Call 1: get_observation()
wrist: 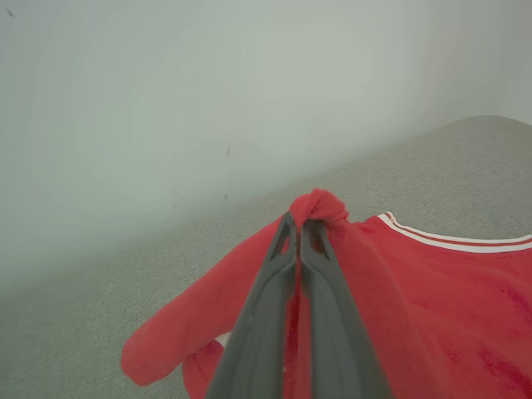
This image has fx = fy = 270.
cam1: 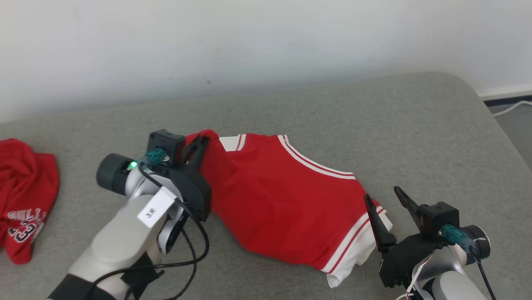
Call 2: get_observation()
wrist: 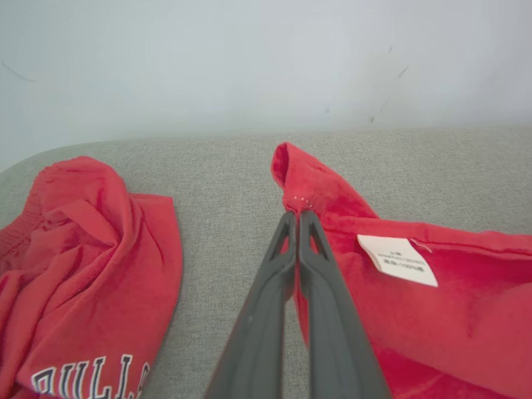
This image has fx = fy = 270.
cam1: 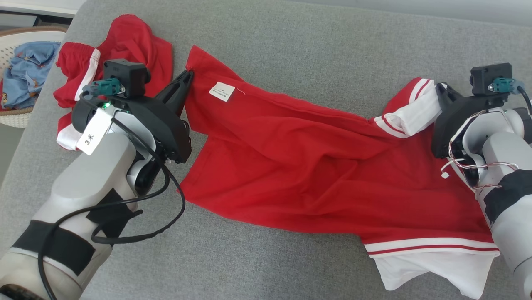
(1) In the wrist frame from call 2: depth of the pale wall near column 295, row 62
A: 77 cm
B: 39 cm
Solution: B
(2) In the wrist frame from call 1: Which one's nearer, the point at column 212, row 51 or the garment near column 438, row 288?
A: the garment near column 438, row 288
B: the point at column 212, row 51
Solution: A
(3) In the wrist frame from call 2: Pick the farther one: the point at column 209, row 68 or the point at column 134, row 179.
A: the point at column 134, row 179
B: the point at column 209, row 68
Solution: B
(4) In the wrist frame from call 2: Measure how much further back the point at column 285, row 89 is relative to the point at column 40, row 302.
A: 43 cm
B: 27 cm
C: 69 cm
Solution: B
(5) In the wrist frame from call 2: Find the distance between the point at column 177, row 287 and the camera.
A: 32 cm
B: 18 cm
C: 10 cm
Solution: B
